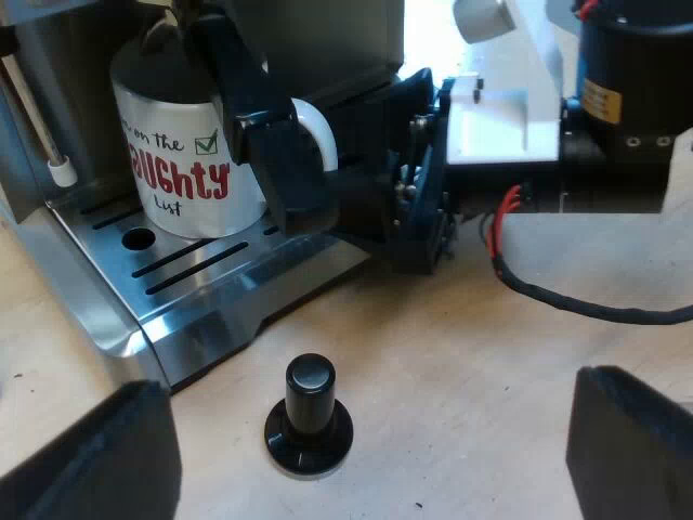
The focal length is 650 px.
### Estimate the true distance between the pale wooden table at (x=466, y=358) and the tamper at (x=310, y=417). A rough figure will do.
~0.13 meters.

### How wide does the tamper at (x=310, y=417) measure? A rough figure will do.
~0.05 meters.

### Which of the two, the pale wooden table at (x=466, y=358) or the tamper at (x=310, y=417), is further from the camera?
The pale wooden table.

